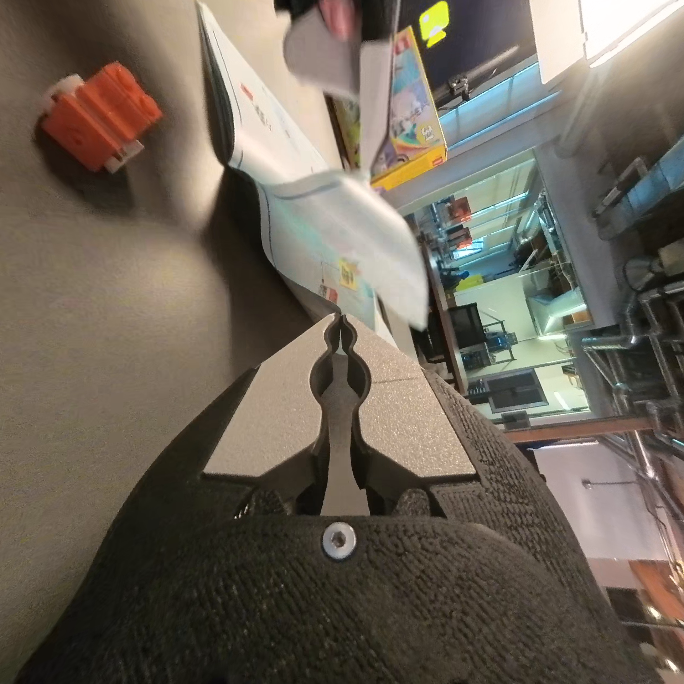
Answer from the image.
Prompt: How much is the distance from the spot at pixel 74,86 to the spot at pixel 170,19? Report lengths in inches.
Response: 5.2 in

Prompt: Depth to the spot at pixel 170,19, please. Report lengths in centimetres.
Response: 16.4 cm

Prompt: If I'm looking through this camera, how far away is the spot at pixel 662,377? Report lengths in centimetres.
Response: 385.9 cm

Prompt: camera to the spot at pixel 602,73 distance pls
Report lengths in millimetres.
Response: 2854 mm

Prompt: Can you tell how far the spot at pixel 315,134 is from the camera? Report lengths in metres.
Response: 0.348 m

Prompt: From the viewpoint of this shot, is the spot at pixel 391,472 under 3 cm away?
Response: nope

